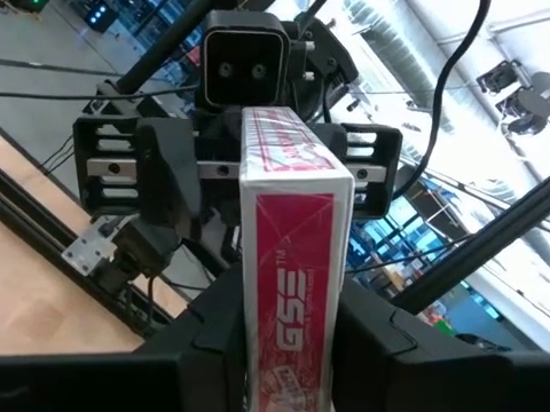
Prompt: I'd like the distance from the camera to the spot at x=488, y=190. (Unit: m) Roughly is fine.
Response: 4.2 m

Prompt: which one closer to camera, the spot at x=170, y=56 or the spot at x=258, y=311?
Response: the spot at x=258, y=311

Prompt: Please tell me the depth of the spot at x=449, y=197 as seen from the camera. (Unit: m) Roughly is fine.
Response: 4.3 m

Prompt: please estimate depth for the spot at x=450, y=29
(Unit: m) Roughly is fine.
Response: 3.7 m

